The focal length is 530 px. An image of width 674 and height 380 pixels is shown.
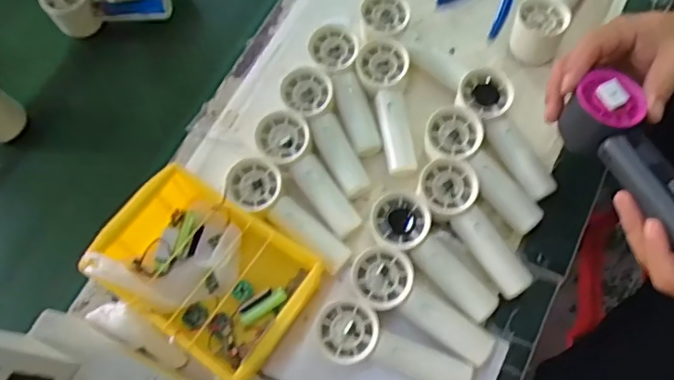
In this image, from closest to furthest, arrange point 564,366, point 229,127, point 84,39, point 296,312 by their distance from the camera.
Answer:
point 296,312, point 229,127, point 84,39, point 564,366

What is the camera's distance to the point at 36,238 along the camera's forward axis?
0.711 metres

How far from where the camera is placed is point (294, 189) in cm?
54.3

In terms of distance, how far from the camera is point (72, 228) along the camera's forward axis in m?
0.735

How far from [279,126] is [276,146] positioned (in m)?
0.021

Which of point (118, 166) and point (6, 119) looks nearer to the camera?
point (6, 119)

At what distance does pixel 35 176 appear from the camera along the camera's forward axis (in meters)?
0.732

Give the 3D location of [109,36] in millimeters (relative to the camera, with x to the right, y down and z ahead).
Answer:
(-310, -210, 745)

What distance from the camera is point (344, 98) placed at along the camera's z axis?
56.7 cm

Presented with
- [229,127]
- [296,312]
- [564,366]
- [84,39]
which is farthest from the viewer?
[564,366]

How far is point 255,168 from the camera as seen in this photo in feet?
1.797

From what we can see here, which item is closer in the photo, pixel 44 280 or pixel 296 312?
pixel 296 312

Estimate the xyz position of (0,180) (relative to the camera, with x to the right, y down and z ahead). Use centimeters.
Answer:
(-43.3, -1.2, 71.4)

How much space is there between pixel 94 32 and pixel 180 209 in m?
0.314

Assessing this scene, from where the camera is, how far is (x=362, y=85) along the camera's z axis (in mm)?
571

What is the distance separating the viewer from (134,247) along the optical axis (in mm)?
571

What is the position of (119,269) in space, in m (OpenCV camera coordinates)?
(-0.203, 0.075, 0.511)

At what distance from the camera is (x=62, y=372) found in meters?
0.478

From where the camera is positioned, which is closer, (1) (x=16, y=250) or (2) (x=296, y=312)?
(2) (x=296, y=312)

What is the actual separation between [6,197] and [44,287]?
13.0 centimetres

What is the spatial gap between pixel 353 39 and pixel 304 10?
0.405 feet

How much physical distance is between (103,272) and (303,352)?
19.7 cm

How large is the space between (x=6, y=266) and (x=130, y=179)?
7.34 inches
